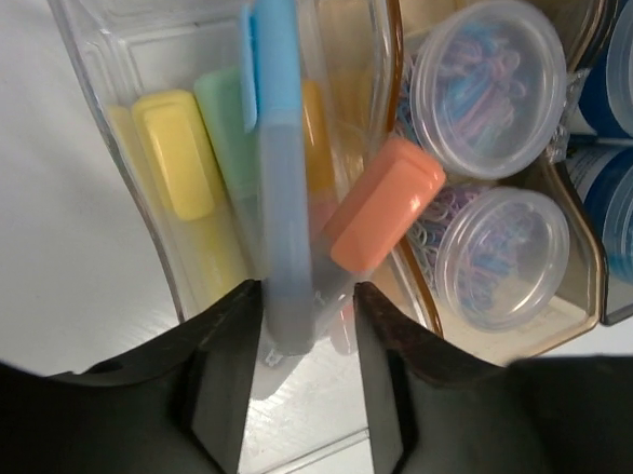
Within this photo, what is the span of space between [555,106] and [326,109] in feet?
0.285

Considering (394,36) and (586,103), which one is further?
(586,103)

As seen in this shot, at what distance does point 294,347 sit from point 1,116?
0.129m

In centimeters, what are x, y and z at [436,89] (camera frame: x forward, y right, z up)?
(14.3, 4.1, 5.0)

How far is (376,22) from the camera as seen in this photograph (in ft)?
0.392

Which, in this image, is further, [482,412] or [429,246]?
[429,246]

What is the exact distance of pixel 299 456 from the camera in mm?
224

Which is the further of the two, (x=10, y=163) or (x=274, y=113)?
(x=10, y=163)

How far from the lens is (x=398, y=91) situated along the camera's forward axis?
0.128 metres

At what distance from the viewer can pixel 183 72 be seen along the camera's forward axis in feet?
0.531

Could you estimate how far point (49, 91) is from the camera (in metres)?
0.150

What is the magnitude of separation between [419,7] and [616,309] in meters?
0.158

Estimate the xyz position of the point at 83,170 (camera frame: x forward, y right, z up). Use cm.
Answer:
(15.9, -8.8, 2.5)

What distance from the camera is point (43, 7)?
14.4cm

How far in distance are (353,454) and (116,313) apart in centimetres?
15.1

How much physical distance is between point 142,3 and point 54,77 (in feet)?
0.132

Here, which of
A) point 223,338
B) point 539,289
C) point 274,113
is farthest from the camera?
point 539,289

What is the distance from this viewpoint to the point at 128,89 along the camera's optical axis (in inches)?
6.18

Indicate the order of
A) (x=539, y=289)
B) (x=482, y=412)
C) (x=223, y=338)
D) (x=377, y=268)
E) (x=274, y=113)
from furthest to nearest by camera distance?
(x=539, y=289) > (x=377, y=268) > (x=274, y=113) > (x=223, y=338) > (x=482, y=412)

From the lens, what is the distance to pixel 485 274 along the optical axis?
0.553 ft

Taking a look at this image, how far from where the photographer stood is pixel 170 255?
177mm

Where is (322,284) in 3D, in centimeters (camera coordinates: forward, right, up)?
(14.9, 0.2, -1.7)

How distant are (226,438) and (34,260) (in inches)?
4.36
